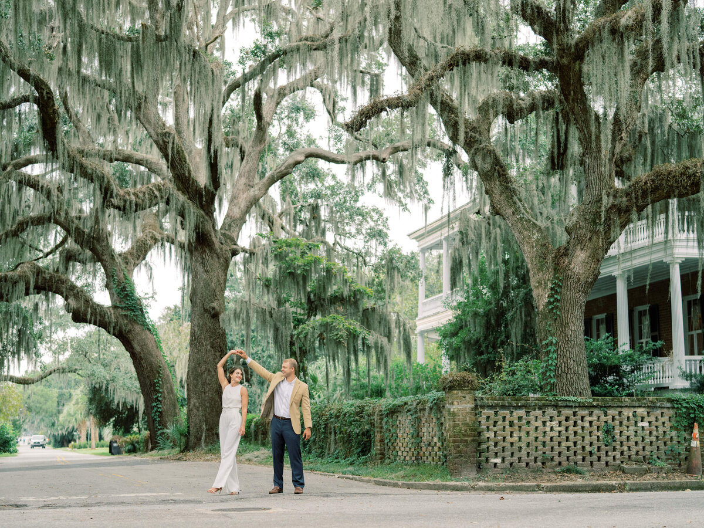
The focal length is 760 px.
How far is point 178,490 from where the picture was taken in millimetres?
9805

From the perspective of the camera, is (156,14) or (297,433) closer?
(297,433)

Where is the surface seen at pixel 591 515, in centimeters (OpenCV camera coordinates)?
(215, 226, 680)

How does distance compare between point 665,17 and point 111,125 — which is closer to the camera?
point 665,17

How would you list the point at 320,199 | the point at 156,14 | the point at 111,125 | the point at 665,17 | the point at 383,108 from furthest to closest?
the point at 320,199 > the point at 111,125 > the point at 156,14 > the point at 383,108 > the point at 665,17

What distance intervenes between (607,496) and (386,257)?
14909 mm

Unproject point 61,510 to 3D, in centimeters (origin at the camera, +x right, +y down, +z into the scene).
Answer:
(-281, 238, 733)

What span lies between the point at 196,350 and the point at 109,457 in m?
12.5

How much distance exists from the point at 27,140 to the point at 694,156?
15.2m

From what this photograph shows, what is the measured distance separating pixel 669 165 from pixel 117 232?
13.9m

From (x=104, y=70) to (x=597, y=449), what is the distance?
11.7 m

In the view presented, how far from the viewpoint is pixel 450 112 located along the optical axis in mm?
13602

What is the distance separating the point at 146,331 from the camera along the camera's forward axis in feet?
69.1

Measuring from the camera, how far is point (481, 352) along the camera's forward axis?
20.9 m

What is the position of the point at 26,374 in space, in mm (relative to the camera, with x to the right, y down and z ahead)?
(-19334, 6561, 44875)

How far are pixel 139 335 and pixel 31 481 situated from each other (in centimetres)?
874

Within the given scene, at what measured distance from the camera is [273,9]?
1805 centimetres

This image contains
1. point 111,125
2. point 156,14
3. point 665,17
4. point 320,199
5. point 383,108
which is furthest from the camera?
point 320,199

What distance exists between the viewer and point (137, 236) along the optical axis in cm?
2288

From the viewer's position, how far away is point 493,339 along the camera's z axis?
66.8 feet

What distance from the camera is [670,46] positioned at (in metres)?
12.2

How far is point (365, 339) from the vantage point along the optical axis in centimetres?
2130

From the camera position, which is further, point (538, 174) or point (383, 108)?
point (538, 174)
